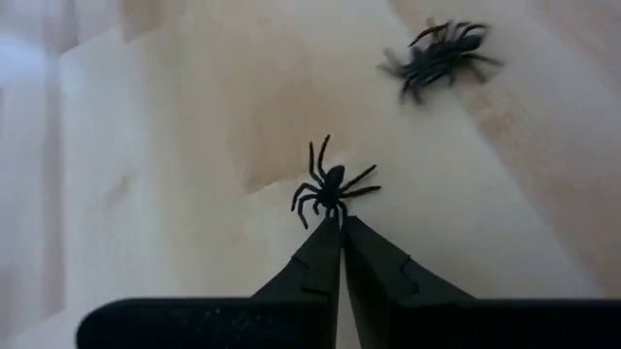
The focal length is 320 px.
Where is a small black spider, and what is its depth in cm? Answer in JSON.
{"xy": [449, 54], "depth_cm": 12.1}
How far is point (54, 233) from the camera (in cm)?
14.0
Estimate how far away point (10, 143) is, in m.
0.169
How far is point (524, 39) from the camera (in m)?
0.118
